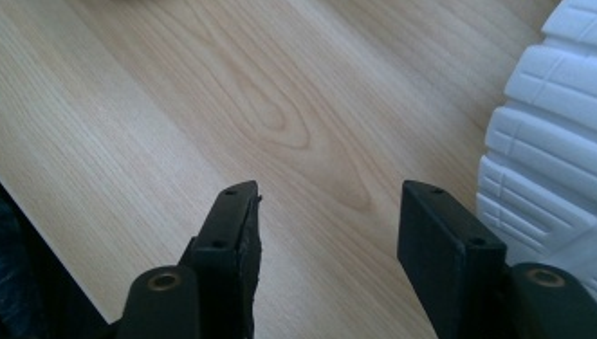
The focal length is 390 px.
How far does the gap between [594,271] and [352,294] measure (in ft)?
0.270

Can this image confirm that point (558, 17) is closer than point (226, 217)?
No

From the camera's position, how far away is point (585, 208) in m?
0.110

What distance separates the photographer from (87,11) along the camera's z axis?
0.195 meters

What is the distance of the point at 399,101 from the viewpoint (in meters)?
0.168

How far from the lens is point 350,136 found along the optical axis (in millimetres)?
169

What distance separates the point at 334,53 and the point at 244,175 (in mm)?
67

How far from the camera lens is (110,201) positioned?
7.08 inches

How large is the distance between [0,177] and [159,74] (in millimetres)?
94

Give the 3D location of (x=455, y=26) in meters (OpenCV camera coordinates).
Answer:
(0.067, -0.061, 0.169)

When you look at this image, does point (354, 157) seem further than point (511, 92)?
Yes

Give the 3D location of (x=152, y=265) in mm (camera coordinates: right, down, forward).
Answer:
(-65, 43, 173)

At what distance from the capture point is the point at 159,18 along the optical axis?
0.619ft

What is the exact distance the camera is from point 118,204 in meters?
0.179

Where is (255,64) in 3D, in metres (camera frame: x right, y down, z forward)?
(-0.020, -0.048, 0.179)

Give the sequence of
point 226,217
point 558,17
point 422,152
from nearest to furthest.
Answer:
point 226,217 → point 558,17 → point 422,152

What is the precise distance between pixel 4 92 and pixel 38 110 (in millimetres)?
22

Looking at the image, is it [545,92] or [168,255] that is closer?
[545,92]

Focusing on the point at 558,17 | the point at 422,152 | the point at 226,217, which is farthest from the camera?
the point at 422,152

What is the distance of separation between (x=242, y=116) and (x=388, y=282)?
95 millimetres

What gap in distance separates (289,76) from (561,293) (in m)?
0.137

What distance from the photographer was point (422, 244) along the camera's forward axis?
0.090 m

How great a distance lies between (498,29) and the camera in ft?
0.545
